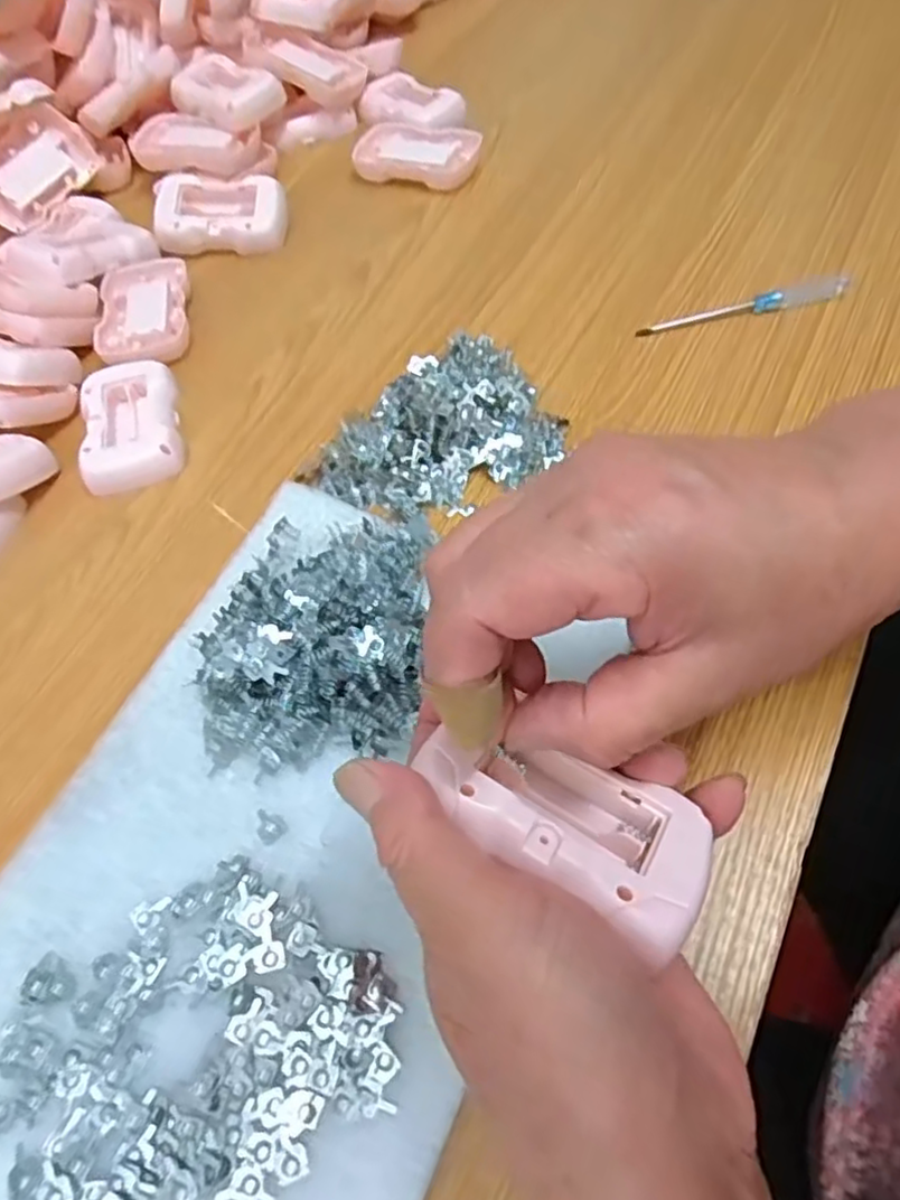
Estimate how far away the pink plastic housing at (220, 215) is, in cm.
49.8
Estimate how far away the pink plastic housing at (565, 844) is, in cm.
21.1
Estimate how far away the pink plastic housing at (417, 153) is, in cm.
53.5
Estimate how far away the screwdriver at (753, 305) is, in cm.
41.9
